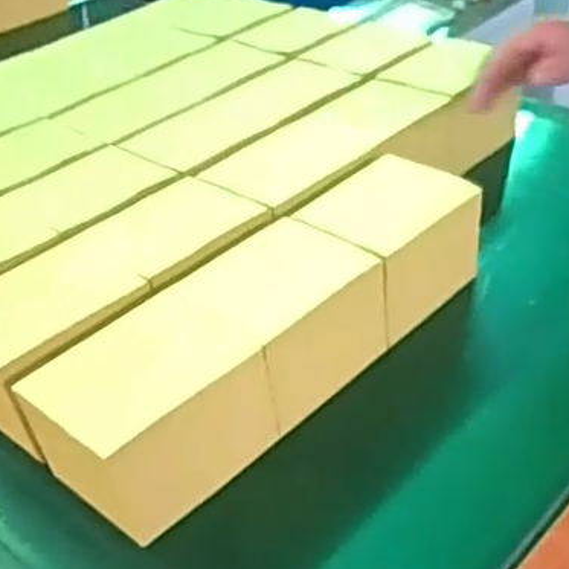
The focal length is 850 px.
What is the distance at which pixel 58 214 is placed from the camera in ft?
2.783

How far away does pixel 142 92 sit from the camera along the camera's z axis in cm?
111.9

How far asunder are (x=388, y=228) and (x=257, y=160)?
20.1 cm

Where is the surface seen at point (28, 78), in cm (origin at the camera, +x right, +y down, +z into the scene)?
(-35.8, -28.7, 118.8)

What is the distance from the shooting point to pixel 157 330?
2.463 feet

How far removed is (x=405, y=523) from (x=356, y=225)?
0.965ft

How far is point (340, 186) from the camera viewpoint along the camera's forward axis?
0.878 meters

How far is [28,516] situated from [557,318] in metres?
0.538

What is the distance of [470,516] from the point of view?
655mm

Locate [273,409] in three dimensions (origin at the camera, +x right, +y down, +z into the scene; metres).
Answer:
(-0.009, 0.105, 0.709)

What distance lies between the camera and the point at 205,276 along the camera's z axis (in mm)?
772

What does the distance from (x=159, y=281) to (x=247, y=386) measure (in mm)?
147

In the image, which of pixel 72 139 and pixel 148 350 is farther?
pixel 72 139

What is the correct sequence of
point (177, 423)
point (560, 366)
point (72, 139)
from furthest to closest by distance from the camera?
point (72, 139) → point (560, 366) → point (177, 423)

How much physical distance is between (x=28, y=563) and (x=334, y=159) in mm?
529

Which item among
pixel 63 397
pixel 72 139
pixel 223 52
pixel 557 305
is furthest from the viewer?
pixel 223 52

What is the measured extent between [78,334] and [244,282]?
160mm

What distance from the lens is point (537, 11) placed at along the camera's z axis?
2143 mm

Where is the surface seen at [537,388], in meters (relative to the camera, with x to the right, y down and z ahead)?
(0.228, 0.094, 0.773)

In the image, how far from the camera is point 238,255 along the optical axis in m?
0.788

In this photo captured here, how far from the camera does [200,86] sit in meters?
1.110

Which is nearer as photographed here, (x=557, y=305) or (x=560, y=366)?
(x=560, y=366)

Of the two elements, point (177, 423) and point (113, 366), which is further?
point (113, 366)
